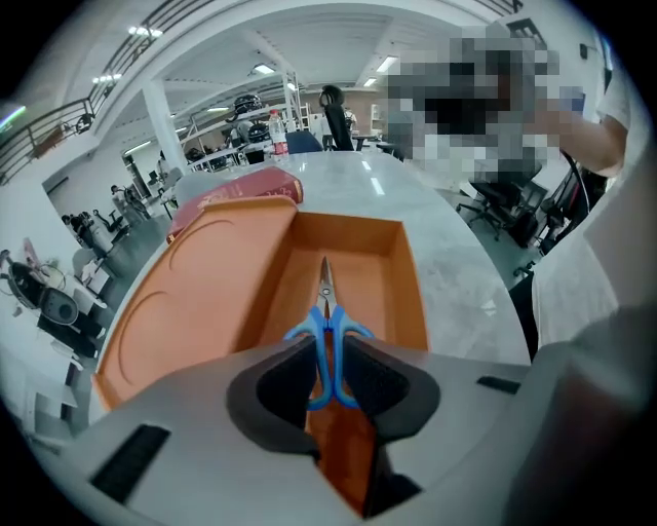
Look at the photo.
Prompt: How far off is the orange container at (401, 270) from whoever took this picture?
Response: 144 mm

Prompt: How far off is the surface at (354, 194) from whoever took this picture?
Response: 333 mm

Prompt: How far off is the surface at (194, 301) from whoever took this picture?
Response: 93 mm

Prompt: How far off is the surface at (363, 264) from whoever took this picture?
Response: 191 mm

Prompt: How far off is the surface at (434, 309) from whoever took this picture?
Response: 148 mm

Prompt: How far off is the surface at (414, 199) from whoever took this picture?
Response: 312 mm

